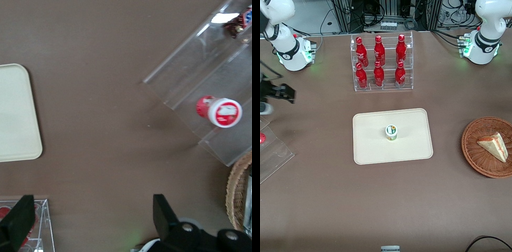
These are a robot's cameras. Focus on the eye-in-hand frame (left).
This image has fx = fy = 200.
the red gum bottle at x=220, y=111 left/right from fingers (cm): right: 21.8
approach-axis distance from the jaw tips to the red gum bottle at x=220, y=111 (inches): 8.9
